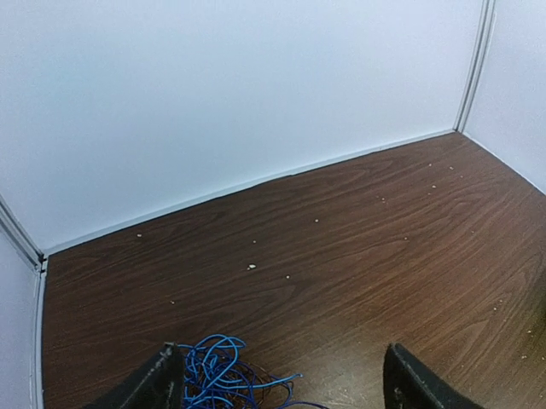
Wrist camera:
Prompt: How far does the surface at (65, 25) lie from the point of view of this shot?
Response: 10.2 inches

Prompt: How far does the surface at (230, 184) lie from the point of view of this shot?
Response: 22.1 inches

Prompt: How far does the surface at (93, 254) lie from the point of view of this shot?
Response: 16.9 inches

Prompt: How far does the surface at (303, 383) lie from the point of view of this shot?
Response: 11.5 inches

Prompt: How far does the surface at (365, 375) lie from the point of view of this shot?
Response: 11.6 inches

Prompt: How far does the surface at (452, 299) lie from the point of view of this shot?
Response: 14.1 inches

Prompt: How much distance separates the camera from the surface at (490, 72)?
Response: 24.4 inches

